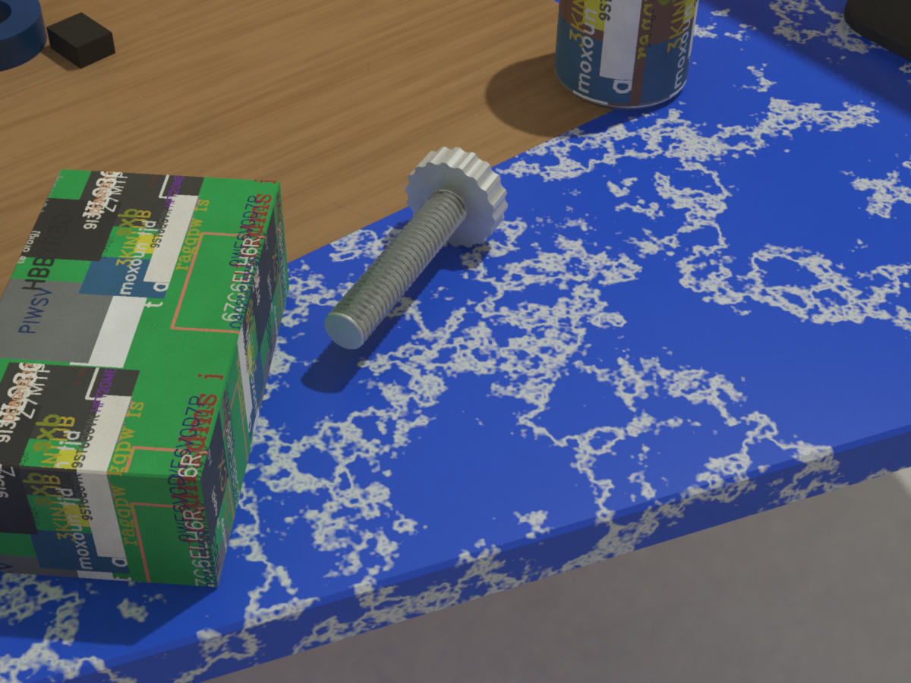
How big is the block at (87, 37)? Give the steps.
Real size ≈ 3.2 cm
Endpoints: (55, 51), (107, 29)
Size in the image = √((107 - 55)² + (51 - 29)²) = 56 px
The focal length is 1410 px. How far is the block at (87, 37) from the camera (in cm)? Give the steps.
Depth = focal length × real size / size in the image = 1410 × 3.2 / 56 = 80.6 cm
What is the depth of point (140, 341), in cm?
53.9
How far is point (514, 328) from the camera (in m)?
0.64
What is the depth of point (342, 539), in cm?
55.1
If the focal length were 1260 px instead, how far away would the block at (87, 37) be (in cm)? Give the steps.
Depth = focal length × real size / size in the image = 1260 × 3.2 / 56 = 72.0 cm
